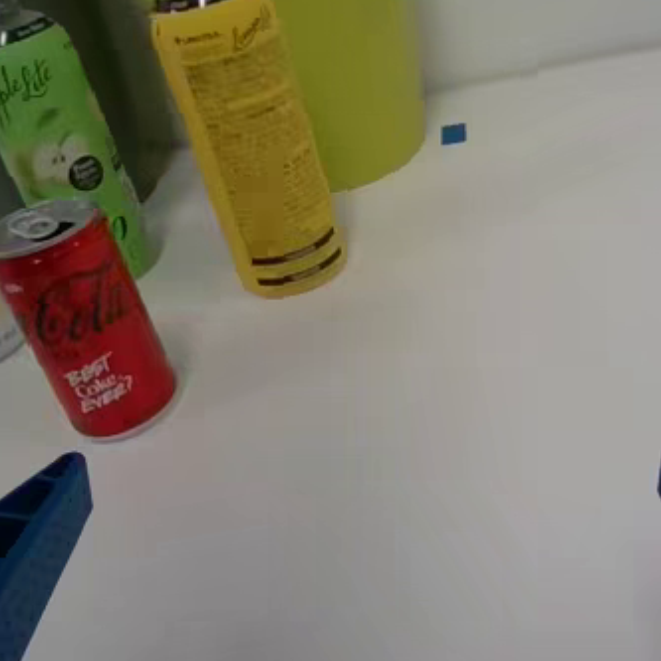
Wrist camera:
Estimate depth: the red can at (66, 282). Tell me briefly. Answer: The distance from the camera to the red can at (66, 282) is 325 mm.
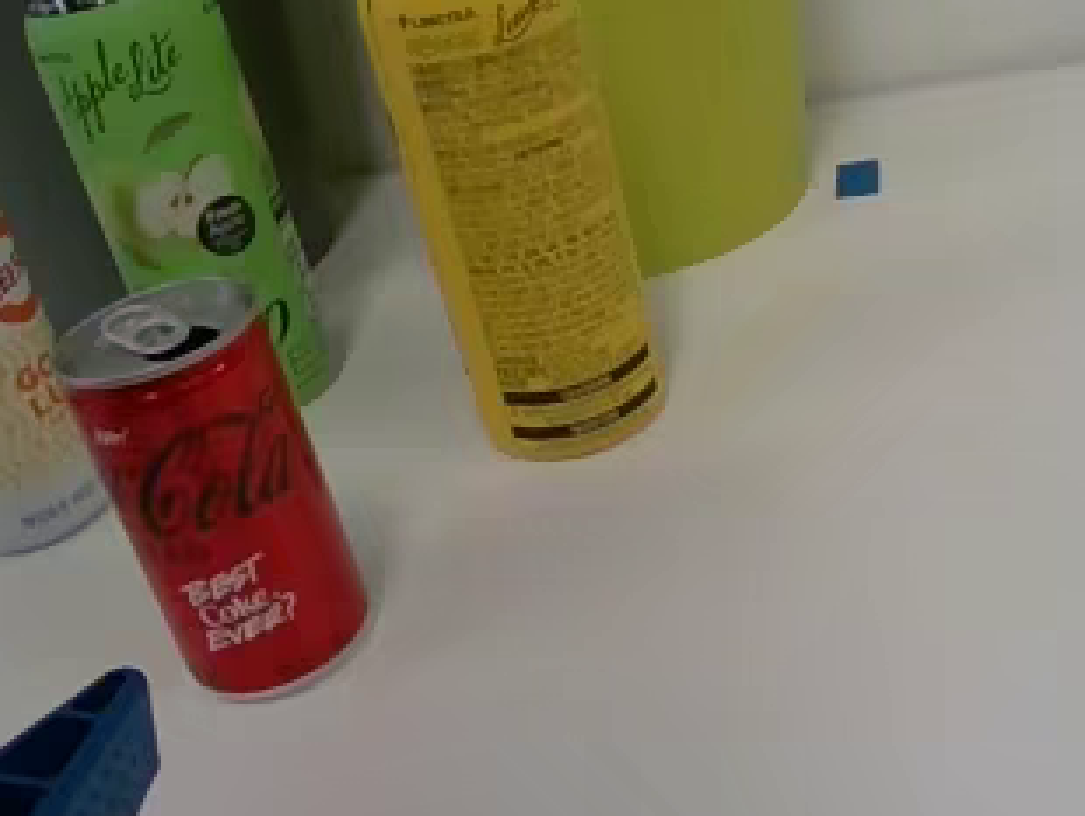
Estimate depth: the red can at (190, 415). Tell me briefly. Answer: The distance from the camera to the red can at (190, 415) is 334 mm.
